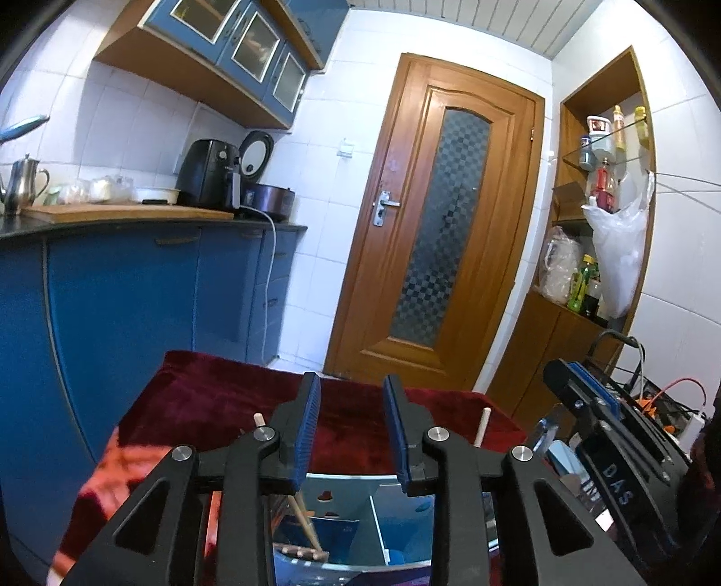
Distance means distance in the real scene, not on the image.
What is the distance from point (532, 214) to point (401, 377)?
1.144 metres

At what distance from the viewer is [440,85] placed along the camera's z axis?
1.077m

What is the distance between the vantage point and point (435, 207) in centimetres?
126.6

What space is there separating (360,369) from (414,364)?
29.8 centimetres

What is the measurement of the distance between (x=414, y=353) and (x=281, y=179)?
1.189 metres

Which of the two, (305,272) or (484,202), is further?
(305,272)

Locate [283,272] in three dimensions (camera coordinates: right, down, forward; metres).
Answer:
(-0.359, -0.179, 1.367)

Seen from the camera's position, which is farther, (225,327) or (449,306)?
(449,306)

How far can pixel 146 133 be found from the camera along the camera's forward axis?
695 mm

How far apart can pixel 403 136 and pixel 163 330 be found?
51.96 inches

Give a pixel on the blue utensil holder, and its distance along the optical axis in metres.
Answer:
[360, 528], 0.156 metres

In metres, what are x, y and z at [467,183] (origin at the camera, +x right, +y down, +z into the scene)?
(0.565, -0.623, 1.212)

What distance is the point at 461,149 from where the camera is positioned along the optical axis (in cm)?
116.8

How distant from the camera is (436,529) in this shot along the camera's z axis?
47 millimetres

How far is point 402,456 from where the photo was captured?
73mm

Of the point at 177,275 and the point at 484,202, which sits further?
the point at 484,202

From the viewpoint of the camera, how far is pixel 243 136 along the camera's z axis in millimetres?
1297

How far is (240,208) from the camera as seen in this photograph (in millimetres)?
1067
